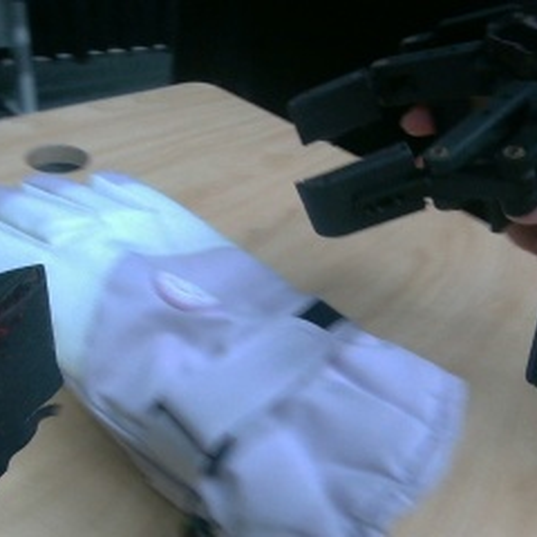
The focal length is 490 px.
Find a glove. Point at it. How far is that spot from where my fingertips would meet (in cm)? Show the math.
Where the fingertips would meet: pixel (287, 301), depth ≈ 11.4 cm
Glove: pixel (283, 419), depth ≈ 16.5 cm
Ahead = object depth - fingertip depth = 16.5 - 11.4 = 5.1 cm
Right of the fingertips ≈ 0.3 cm
Down from the fingertips ≈ 4.4 cm
Straight-line distance = √(ahead² + right² + down²) = √(5.1² + 0.3² + 4.4²) = 6.7 cm
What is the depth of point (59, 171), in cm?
39.4
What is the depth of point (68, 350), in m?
0.19
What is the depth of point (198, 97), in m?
0.56
